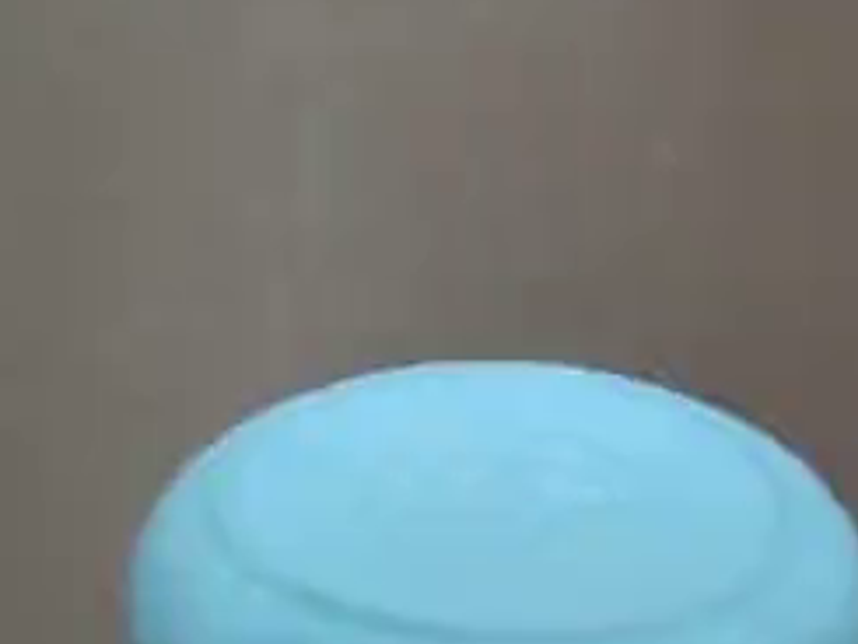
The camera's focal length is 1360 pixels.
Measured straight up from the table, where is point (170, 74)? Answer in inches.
0.0

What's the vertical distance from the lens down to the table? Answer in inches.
15.6

